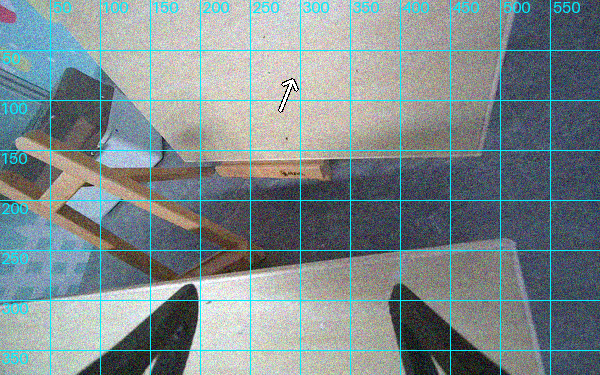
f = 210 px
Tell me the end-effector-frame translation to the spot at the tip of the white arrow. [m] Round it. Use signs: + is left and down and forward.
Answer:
(0.00, -0.08, 0.17)
